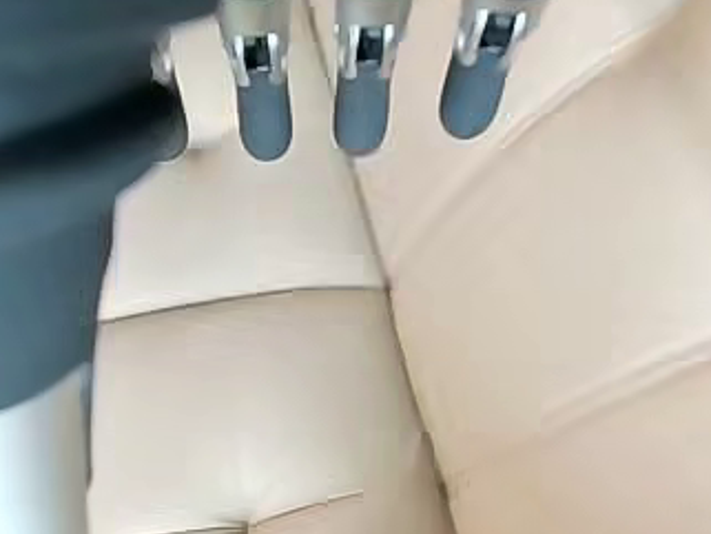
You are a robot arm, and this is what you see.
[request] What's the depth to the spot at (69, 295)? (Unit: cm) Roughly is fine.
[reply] 6
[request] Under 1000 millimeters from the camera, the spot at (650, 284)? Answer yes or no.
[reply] yes
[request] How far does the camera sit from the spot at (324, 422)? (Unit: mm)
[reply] 583
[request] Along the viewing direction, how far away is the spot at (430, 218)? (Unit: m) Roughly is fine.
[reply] 0.62
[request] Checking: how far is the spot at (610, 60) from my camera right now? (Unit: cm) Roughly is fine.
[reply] 49
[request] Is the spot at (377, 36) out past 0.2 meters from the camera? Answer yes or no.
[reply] no
